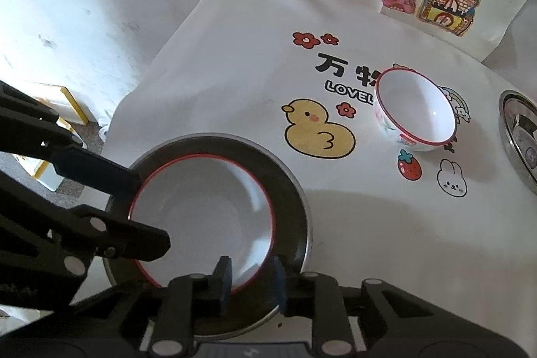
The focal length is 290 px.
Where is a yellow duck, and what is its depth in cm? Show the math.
Location: (316, 134)
Edge pixels: (283, 105), (342, 158)
Size in the image = sqrt((342 - 283)**2 + (158 - 105)**2) = 79 px
Physical size ~ 7.1 cm
Distance = focal length * physical size / size in the image = 290 * 7.1 / 79 = 26.1 cm
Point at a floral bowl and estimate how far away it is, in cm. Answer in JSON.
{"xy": [416, 110], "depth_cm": 24.5}
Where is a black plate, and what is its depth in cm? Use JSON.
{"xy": [287, 188], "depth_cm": 15.0}
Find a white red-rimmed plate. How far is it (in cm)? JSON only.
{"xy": [202, 219], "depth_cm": 15.9}
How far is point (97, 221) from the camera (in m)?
0.10
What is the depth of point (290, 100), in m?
0.26
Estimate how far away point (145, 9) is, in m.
0.44
